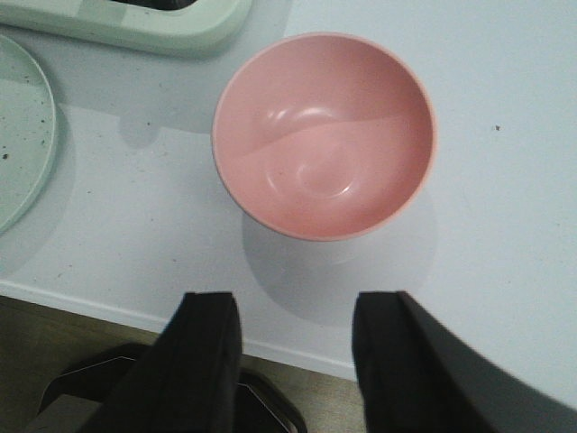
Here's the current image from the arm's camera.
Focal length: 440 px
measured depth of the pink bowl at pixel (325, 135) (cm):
31.7
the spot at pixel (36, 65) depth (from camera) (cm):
33.7
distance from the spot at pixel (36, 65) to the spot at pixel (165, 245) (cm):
17.0
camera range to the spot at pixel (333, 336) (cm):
29.4
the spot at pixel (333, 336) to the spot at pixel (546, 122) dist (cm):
21.6
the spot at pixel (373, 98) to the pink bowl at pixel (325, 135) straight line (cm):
4.1
